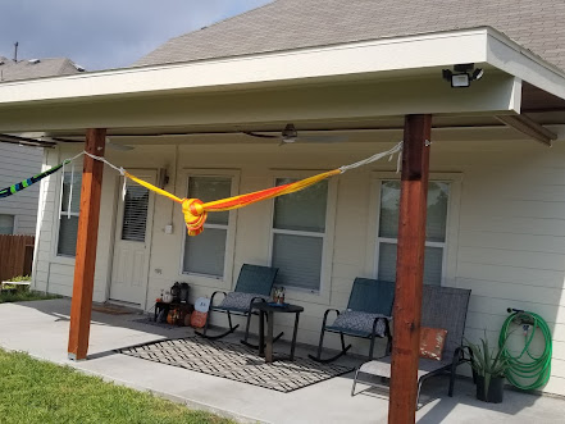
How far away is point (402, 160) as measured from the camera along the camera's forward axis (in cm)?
413

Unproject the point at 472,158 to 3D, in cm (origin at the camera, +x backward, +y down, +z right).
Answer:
(-639, -54, 189)

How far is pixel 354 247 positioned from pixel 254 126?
6.21 feet

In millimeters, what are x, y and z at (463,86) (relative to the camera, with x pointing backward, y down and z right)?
(-3767, -741, 1062)

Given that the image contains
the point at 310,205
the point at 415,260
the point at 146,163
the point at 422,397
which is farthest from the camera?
the point at 146,163

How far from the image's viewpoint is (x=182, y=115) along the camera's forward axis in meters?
5.40

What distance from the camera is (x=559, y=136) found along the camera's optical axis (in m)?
5.66

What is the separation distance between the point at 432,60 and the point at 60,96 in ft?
11.6

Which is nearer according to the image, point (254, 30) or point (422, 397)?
point (422, 397)

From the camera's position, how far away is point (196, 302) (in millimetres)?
7808

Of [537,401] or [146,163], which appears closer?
[537,401]

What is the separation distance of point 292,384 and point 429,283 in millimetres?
1968

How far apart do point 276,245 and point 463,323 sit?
100.0 inches

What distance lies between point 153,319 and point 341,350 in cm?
258

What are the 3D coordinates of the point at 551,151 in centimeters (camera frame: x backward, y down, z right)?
(-596, -56, 248)

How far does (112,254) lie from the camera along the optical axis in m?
9.14

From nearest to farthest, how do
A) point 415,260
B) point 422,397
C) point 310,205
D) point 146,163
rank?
point 415,260 < point 422,397 < point 310,205 < point 146,163

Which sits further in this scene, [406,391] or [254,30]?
[254,30]

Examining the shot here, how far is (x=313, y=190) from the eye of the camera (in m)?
7.47

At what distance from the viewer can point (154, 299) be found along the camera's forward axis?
28.2ft

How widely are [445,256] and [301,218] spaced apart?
5.94 ft

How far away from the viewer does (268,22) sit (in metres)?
9.59

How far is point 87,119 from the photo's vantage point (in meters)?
5.98
